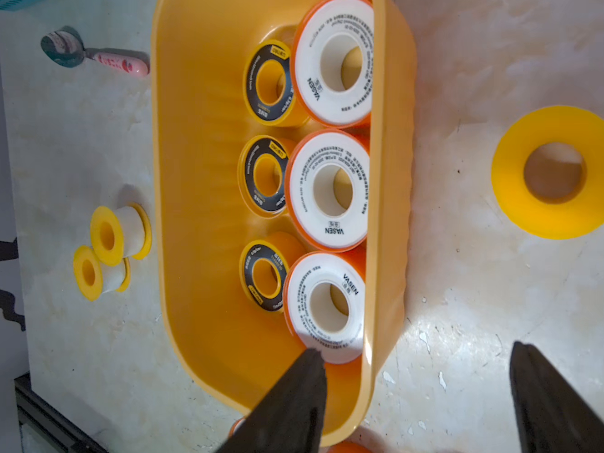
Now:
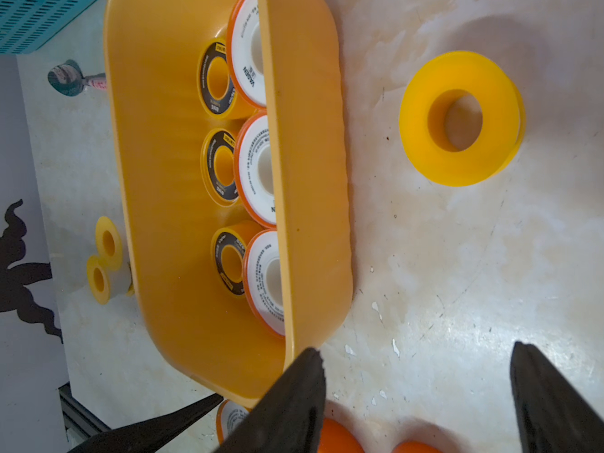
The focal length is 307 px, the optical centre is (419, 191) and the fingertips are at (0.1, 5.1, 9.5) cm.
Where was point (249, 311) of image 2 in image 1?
[285, 330]
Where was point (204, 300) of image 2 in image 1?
[230, 311]
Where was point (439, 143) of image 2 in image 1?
[530, 190]
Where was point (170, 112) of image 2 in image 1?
[212, 111]
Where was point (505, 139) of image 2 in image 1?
out of view
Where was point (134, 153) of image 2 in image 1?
[174, 154]
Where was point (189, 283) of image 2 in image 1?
[214, 291]
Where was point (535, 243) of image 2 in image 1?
out of view
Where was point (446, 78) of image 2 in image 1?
[555, 130]
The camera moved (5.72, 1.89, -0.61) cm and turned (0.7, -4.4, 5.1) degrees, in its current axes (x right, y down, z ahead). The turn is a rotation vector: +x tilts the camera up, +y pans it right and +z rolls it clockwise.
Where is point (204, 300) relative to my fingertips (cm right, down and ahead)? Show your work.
Same point in image 1: (230, 311)
Lens distortion: small
With the camera's turn undone = (230, 311) rotated by (-0.7, 4.4, -5.1) degrees = (271, 325)
Shift in x = 271 − 204 = 67 px
Pixels from centre = 271 − 419 = -148 px
Depth = (focal length × move right − pixels from centre × move ahead) / shift = (307 × 5.72 − (-148) × (-0.61)) / 67 = (1756.04 − 90.28) / 67 = 1665.76 / 67 = 24.9 cm
Right of the camera ≈ -17.4 cm
Down from the camera ≈ 8.3 cm
From the fingertips = (right, down, depth) − fingertips = (-17.4, 8.3, 24.9) − (0.1, 5.1, 9.5) = (-17.5, 3.2, 15.4) cm
Between the fingers? no
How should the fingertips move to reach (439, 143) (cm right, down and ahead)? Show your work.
Same point in image 1: (530, 190)
Lens distortion: small
With the camera's turn undone = (530, 190) rotated by (-0.7, 4.4, -5.1) degrees = (557, 183)
Shift in x = 557 − 439 = 118 px
Pixels from centre = 557 − 419 = 138 px
Depth = (focal length × move right − pixels from centre × move ahead) / shift = (307 × 5.72 − 138 × (-0.61)) / 118 = (1756.04 − (-84.18)) / 118 = 1840.22 / 118 = 15.6 cm
Right of the camera = (x − centre x) × depth / focal length = (439 − 419) × 15.6 / 307 = 1.0 cm
Down from the camera = (y − centre y) × depth / focal length = (143 − 191) × 15.6 / 307 = -2.4 cm
From the fingertips = (right, down, depth) − fingertips = (1.0, -2.4, 15.6) − (0.1, 5.1, 9.5) = (0.9, -7.5, 6.1) cm
Between the fingers? no
